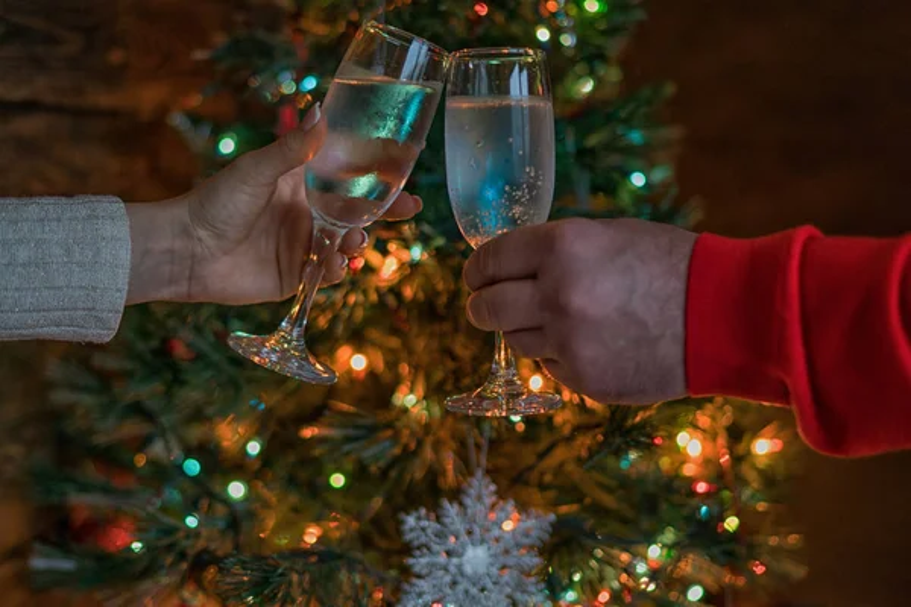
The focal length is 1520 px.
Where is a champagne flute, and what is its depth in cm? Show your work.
Position in the image: (498, 182)
Edge pixels: (498, 49), (501, 413)
Size in the image = √((501 − 498)² + (413 − 49)²) = 364 px
Actual size ≈ 21.3 cm
Distance = focal length × actual size / size in the image = 1520 × 21.3 / 364 = 88.9 cm
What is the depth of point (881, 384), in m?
0.757
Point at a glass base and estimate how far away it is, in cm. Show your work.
Position in the image: (503, 402)
Edge pixels: (447, 404), (562, 401)
Size in the image = √((562 − 447)² + (404 − 401)²) = 115 px
Actual size ≈ 6.8 cm
Distance = focal length × actual size / size in the image = 1520 × 6.8 / 115 = 89.9 cm
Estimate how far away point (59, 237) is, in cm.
100.3
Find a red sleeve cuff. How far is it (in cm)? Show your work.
Position in the image: (740, 314)
Edge pixels: (729, 395), (752, 240)
Size in the image = √((752 − 729)² + (395 − 240)²) = 157 px
Actual size ≈ 8.1 cm
Distance = focal length × actual size / size in the image = 1520 × 8.1 / 157 = 78.4 cm
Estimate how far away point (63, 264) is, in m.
0.999
